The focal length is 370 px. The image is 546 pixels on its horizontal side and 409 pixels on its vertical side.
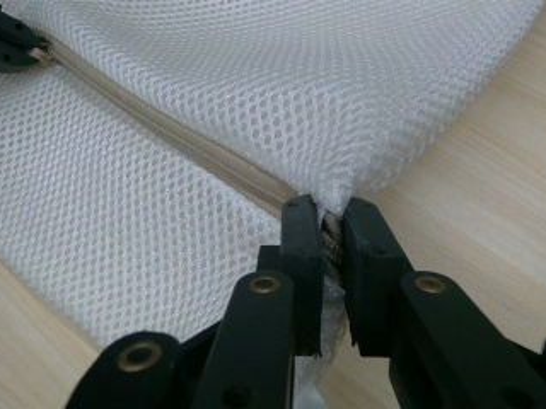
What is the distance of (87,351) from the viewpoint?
0.558 feet

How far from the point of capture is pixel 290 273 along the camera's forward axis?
0.077 m

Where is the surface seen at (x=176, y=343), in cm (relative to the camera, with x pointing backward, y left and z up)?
(-6.1, 1.6, -2.3)

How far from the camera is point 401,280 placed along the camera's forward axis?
7.1cm

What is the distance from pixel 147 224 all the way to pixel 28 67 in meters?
0.105

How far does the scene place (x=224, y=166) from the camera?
0.510 ft

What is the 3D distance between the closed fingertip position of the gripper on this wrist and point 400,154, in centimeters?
3.7

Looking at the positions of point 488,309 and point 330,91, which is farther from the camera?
point 488,309

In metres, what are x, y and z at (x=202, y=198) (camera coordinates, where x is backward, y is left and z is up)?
(-0.159, 0.030, 0.003)

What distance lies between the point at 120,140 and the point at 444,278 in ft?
0.524

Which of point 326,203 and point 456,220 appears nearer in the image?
point 326,203

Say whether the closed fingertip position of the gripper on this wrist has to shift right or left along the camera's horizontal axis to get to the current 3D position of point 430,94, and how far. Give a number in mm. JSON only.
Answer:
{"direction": "right", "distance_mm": 41}

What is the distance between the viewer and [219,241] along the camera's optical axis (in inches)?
5.96

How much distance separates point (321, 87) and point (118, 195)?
0.108 metres

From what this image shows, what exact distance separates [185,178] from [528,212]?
0.523ft

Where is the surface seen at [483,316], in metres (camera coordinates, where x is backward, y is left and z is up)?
(-0.060, -0.035, -0.019)

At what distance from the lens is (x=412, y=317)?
0.208 feet

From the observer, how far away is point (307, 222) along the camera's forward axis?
0.294 ft

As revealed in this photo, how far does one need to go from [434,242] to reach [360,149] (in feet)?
0.283

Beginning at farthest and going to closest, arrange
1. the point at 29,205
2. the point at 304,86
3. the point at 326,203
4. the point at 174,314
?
the point at 29,205, the point at 174,314, the point at 304,86, the point at 326,203

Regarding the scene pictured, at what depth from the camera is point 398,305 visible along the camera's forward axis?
0.071 meters

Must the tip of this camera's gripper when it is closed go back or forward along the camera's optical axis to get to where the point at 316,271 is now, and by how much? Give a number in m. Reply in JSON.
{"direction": "back", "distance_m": 0.035}

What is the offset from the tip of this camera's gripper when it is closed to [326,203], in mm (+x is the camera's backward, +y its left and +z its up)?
(10, 1, 9)

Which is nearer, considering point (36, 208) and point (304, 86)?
point (304, 86)

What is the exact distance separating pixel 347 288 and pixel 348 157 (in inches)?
1.49

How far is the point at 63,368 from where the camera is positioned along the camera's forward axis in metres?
0.169

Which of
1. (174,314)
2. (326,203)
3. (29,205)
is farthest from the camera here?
(29,205)
